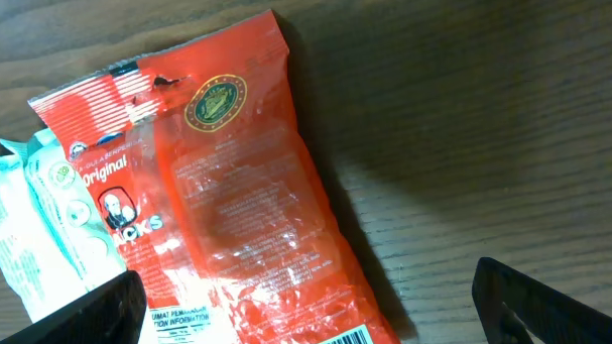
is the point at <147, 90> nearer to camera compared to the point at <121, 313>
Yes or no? no
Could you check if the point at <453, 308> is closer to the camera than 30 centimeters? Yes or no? yes
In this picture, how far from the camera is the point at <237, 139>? 12.7 centimeters
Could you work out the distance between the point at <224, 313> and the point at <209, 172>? 5.6 centimeters
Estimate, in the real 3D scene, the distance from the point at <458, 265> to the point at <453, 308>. 1.9 centimeters
